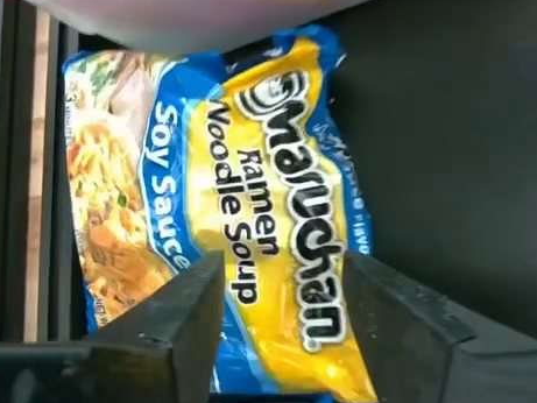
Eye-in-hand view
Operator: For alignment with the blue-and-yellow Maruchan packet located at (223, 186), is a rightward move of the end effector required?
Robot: No
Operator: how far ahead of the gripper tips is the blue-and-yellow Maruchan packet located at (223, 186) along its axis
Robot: 1.3 cm
